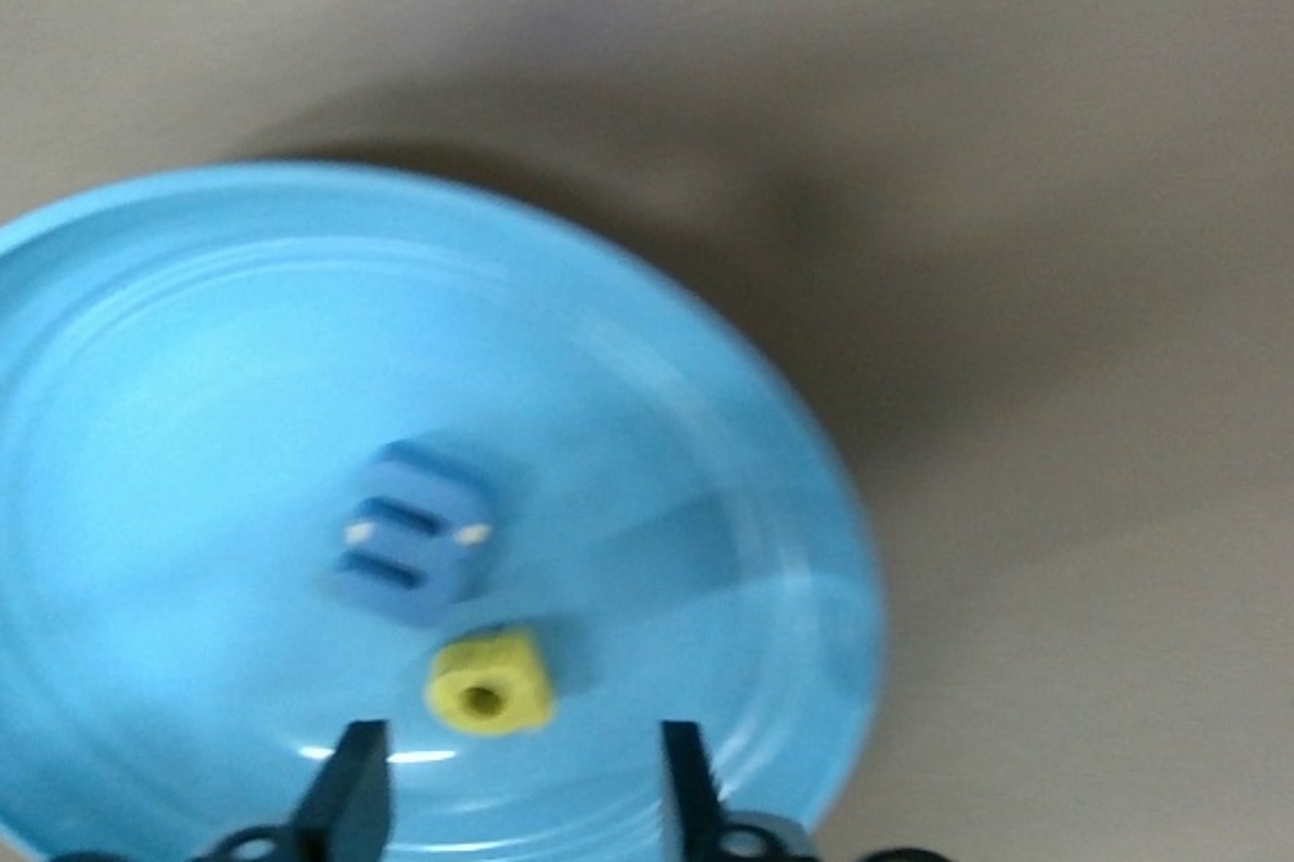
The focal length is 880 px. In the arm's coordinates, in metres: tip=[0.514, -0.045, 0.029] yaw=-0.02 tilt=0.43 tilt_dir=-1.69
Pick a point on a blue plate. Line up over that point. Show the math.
Blue plate: at (121, 419)
Where the gripper would land: (531, 684)
Offset right in the image: about -0.076 m
Offset up in the image: about 0.057 m
Image right, in the arm's axes = (cos(yaw), sin(yaw)) = (cos(-0.02), sin(-0.02)) = (1.000, -0.020)
Image up, in the arm's axes = (-sin(yaw), cos(yaw)) = (0.020, 1.000)
Move = offset right * image right + offset up * image up = -0.076 * (1.000, -0.020) + 0.057 * (0.020, 1.000) = (-0.075, 0.059) m
Target = tip + move = (0.514, -0.045) + (-0.075, 0.059) = (0.439, 0.014) m
Distance to move = sqrt((-0.075)^2 + 0.059^2) = 0.095 m
Lined up before the move (within 0.02 m)? 0.095 >= 0.02, so no
